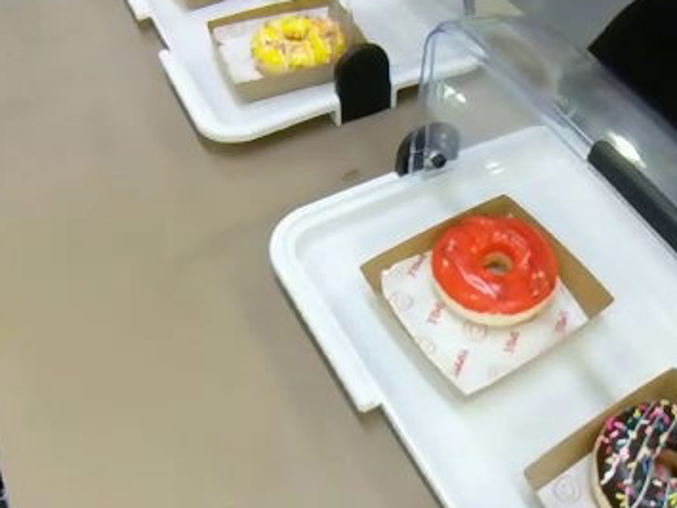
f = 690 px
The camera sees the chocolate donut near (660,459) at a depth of 42.5 cm.
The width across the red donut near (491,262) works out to 9.2 cm.
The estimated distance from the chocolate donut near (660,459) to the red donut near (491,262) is 19.3 cm.
